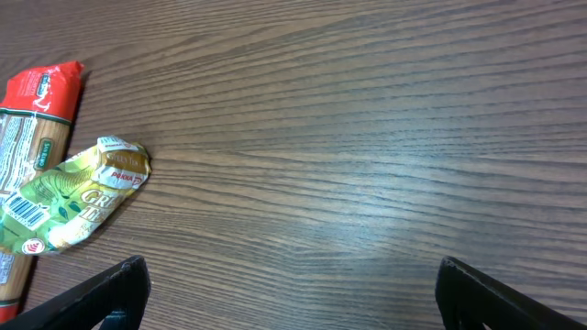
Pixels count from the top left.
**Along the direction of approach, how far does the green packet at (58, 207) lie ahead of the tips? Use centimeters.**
That'd be 14.0 cm.

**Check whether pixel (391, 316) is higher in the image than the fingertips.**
No.

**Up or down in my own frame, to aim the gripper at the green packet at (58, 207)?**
It's down.

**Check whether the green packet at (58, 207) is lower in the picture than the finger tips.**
No.

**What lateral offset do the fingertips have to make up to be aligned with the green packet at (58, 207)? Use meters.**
It comes to 0.199 m to the left.

